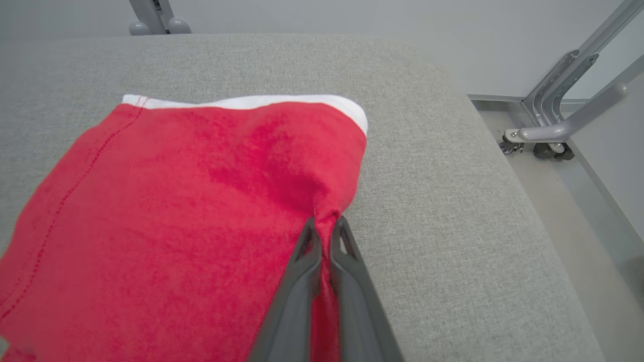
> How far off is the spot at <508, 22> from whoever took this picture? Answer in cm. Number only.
51.1
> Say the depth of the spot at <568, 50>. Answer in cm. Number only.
56.5
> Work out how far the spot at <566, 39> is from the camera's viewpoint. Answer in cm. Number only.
54.5
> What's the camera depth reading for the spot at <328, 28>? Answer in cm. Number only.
49.3
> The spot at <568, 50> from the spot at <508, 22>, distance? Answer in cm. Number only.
20.6
